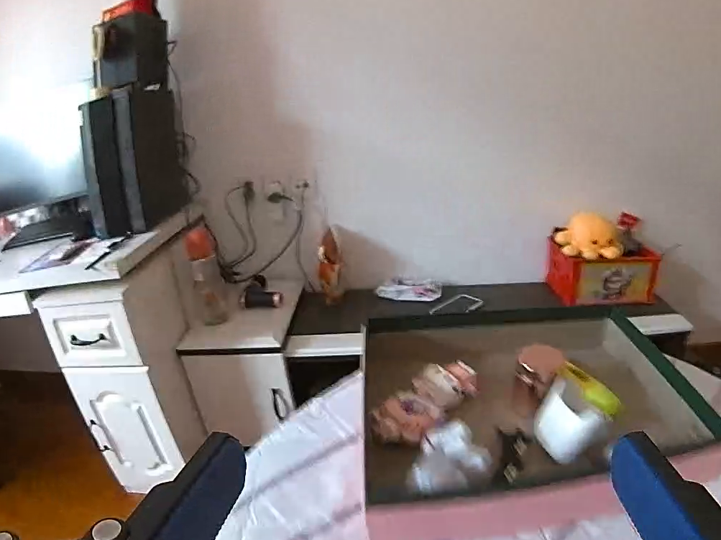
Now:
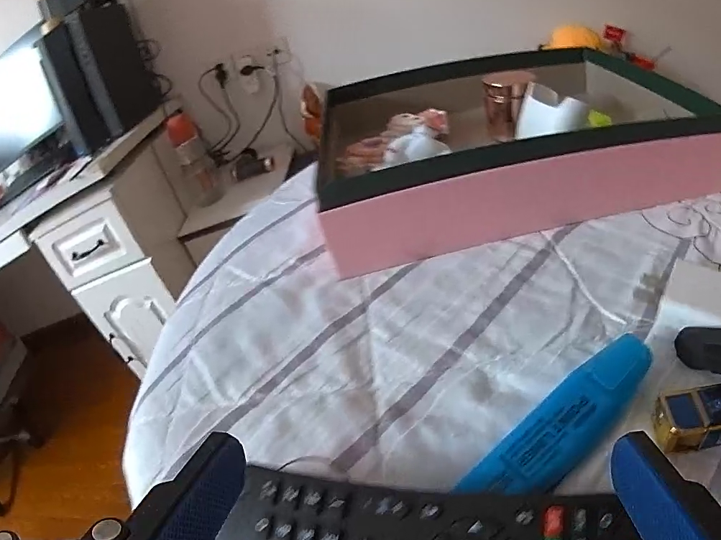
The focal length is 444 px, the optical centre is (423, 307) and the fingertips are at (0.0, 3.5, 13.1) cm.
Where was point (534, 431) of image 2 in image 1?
out of view
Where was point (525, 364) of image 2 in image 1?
out of view
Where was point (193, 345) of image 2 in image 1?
out of view
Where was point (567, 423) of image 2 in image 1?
out of view
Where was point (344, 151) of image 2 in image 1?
[381, 404]
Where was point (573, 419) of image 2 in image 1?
out of view
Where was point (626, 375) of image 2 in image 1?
out of view
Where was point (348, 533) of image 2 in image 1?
out of view
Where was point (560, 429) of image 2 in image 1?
out of view
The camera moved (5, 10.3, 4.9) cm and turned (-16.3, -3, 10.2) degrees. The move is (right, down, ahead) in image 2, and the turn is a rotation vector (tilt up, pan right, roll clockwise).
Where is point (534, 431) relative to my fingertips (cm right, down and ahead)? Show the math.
In image 1: out of view, so can't triangulate
Estimated depth ≈ 14.7 cm
Right of the camera ≈ 3.9 cm
Down from the camera ≈ 4.3 cm
From the fingertips = (right, down, depth) - fingertips = (3.9, 4.3, 14.7) - (0.0, 3.5, 13.1) = (3.9, 0.8, 1.6) cm
Between the fingers? maybe
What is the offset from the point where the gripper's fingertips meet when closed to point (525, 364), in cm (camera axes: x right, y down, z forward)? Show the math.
In image 1: out of view, so can't triangulate
Estimated depth ≈ 18.3 cm
Right of the camera = (x - centre x) · depth / focal length = (525 - 423) · 18.3 / 444 = 4.2 cm
Down from the camera = (y - centre y) · depth / focal length = (364 - 307) · 18.3 / 444 = 2.3 cm
From the fingertips = (right, down, depth) - fingertips = (4.2, 2.3, 18.3) - (0.0, 3.5, 13.1) = (4.2, -1.2, 5.2) cm
Between the fingers? no
